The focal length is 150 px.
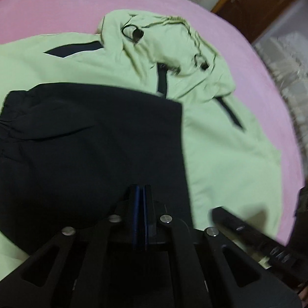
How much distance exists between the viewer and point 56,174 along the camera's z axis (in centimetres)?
9.9

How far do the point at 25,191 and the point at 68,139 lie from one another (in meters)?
0.060

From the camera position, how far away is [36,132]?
9.8cm

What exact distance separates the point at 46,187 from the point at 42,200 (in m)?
0.012

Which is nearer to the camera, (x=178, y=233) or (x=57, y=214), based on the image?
(x=178, y=233)

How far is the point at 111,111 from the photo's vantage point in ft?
0.431

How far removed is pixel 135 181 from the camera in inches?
4.84

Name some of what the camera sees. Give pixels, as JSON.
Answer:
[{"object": "green jacket", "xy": [218, 150]}, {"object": "pink bed", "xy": [46, 15]}]

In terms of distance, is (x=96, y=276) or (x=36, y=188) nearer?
(x=96, y=276)

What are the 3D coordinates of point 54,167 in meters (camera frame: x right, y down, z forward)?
(-0.078, 0.011, 0.100)

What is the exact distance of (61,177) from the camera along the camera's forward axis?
0.329ft

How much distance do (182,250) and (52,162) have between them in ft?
0.357

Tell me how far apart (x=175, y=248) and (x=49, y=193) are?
3.94 inches

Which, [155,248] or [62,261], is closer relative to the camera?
[62,261]

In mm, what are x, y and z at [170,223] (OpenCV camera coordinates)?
(9, 34, 69)

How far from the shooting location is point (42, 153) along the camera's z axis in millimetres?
99

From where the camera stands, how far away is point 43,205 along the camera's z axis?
0.090 m

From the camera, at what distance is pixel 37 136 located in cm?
9.8
